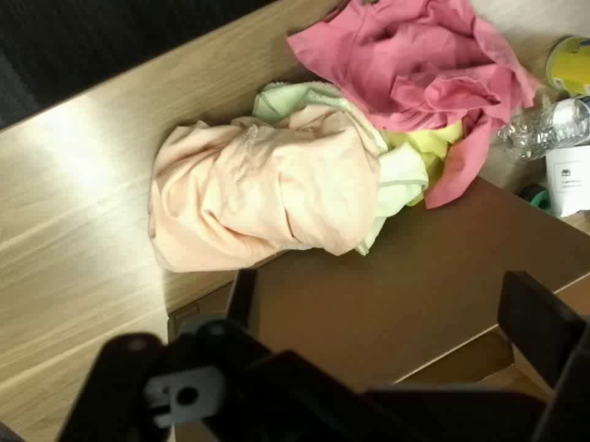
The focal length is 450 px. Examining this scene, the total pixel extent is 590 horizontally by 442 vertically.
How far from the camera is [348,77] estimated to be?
0.52 metres

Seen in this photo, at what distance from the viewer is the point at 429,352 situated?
42.1 centimetres

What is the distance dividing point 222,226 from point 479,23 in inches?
14.87

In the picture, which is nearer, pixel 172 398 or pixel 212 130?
pixel 172 398

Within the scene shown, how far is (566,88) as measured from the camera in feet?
1.93

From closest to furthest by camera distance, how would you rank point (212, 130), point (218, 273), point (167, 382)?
point (167, 382), point (212, 130), point (218, 273)

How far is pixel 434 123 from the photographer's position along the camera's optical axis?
1.740ft

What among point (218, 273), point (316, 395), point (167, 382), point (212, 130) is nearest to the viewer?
point (316, 395)

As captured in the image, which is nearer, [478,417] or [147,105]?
[478,417]

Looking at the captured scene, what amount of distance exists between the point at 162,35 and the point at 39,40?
0.936ft

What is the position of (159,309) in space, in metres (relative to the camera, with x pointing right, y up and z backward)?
(-0.187, -0.122, -0.622)

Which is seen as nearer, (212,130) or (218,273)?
(212,130)

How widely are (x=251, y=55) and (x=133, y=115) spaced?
148 mm

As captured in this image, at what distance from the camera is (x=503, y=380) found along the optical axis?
0.74 m

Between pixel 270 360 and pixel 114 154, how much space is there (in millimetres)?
479

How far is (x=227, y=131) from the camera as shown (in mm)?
495

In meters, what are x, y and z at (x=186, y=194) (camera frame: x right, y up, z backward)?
(-0.119, 0.028, -0.493)

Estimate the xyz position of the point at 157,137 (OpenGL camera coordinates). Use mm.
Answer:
(-158, 96, -520)

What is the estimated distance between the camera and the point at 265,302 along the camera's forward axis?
1.872 feet

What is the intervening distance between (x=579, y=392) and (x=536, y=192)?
67.7 cm

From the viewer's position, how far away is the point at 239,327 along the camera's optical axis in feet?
0.39

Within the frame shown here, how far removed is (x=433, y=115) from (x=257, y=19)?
0.747ft

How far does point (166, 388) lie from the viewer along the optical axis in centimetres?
10.9
